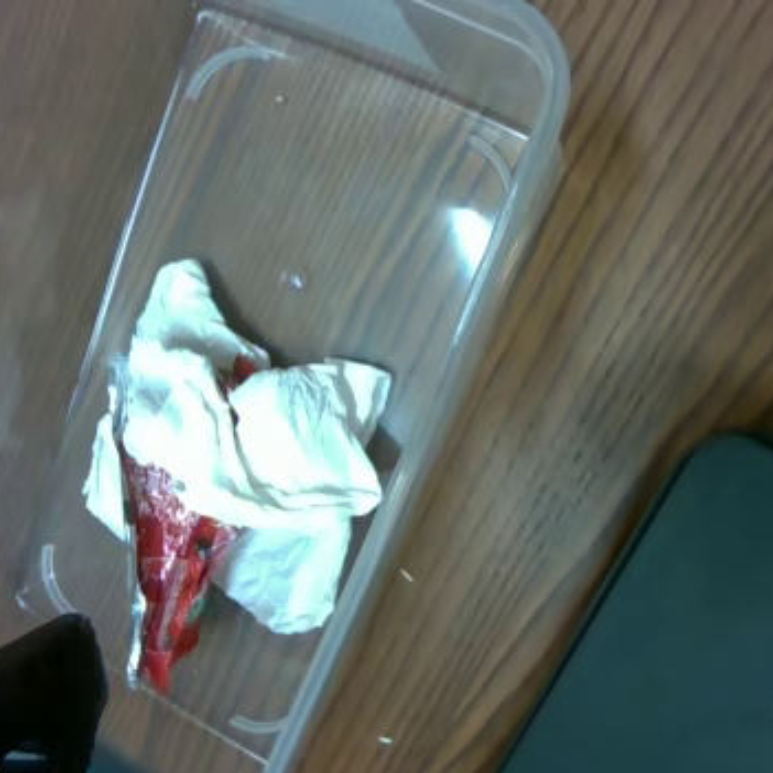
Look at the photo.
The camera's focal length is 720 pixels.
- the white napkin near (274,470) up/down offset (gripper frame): 2.4 inches down.
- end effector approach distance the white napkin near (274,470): 6.0 inches.
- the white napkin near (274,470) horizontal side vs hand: Left.
